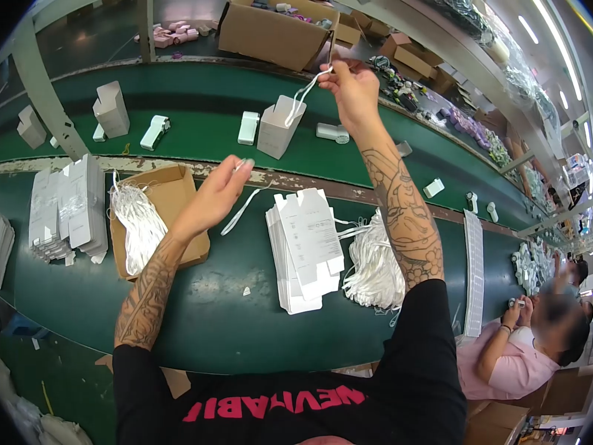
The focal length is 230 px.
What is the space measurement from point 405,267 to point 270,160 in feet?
1.291

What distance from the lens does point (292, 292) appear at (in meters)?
0.366

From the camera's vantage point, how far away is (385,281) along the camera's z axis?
1.502 feet

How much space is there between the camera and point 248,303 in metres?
0.416

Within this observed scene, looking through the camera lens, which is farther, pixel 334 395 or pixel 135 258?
pixel 135 258

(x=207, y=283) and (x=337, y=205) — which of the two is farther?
(x=337, y=205)

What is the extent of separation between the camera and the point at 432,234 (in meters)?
0.281

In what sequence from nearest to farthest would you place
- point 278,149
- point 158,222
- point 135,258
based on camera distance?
point 135,258 → point 158,222 → point 278,149

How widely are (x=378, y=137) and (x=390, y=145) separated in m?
0.020

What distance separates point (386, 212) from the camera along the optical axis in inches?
12.60

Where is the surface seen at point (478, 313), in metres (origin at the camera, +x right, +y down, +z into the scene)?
(0.649, 0.322, 0.572)

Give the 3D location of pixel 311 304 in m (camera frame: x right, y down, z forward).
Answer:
(0.024, 0.139, 0.372)

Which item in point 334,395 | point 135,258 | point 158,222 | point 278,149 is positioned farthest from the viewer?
point 278,149

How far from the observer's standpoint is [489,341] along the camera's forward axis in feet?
2.081

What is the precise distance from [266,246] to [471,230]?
745 mm

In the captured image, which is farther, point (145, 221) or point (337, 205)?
point (337, 205)

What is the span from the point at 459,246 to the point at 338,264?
0.534m

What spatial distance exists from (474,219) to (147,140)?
1.114m

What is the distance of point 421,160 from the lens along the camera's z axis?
711mm

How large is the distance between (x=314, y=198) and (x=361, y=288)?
22.3cm

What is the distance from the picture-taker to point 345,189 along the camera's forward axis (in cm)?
56.2

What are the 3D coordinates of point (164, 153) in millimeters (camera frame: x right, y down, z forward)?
(-324, -171, 472)

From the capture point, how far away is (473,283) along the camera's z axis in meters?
0.602
